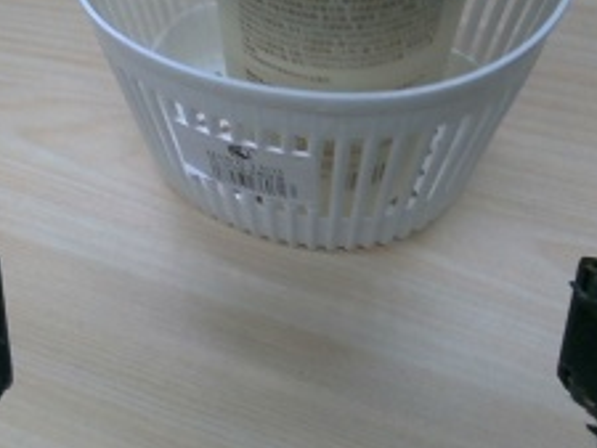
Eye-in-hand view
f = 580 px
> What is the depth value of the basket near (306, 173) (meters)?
Around 0.195m.
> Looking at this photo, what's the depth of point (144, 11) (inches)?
Around 9.7in.
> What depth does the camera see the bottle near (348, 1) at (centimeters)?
Around 16.6cm.
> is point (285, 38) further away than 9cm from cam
Yes.
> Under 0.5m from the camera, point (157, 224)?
Yes.
